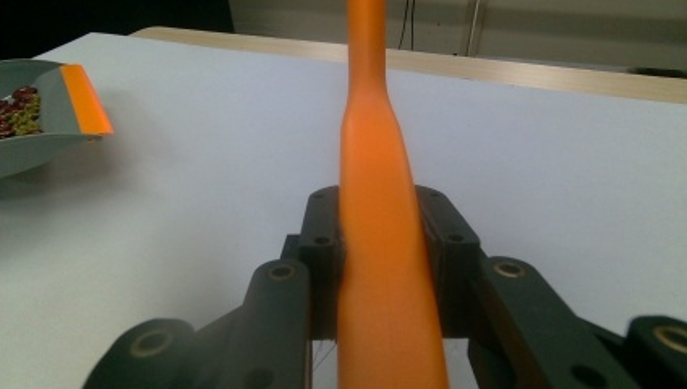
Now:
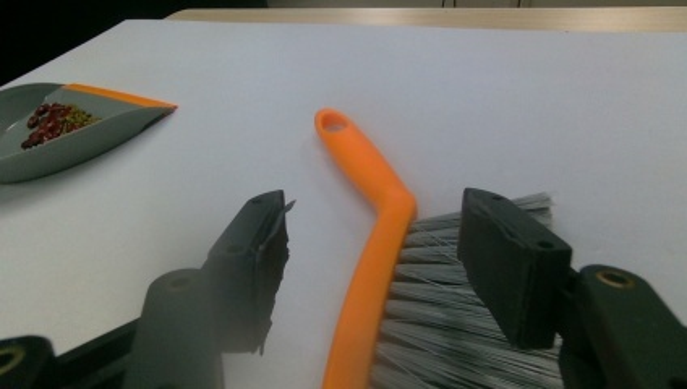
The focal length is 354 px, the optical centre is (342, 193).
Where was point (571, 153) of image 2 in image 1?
[517, 193]
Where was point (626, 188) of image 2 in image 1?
[560, 226]
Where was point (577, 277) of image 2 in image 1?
on the gripper
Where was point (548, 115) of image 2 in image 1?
[498, 159]
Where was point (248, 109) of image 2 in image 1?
[225, 136]
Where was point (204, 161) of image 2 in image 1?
[183, 187]
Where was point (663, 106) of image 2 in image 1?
[585, 157]
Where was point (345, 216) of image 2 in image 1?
hidden
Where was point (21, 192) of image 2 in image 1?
out of view
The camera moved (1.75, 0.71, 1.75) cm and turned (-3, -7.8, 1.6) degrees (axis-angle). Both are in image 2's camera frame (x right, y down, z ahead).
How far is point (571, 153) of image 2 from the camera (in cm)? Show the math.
In image 1: (517, 193)
Lens distortion: small
Corrected for the turn = (517, 193) rotated by (3, 7.8, -1.6) degrees = (582, 168)
Disparity in y = 168 - 153 = 15 px
Pixels from centre = 168 - 193 = -25 px
Depth = (focal length × move down - pixels from centre × move ahead) / disparity = (354 × 0.71 - (-25) × 1.75) / 15 = (251.34 - (-43.75)) / 15 = 295.09 / 15 = 19.7 cm
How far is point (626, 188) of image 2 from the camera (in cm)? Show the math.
In image 1: (560, 226)
Lens distortion: small
Corrected for the turn = (560, 226) rotated by (3, 7.8, -1.6) degrees = (633, 202)
Disparity in y = 202 - 188 = 14 px
Pixels from centre = 202 - 193 = 9 px
Depth = (focal length × move down - pixels from centre × move ahead) / disparity = (354 × 0.71 - 9 × 1.75) / 14 = (251.34 - 15.75) / 14 = 235.59 / 14 = 16.8 cm
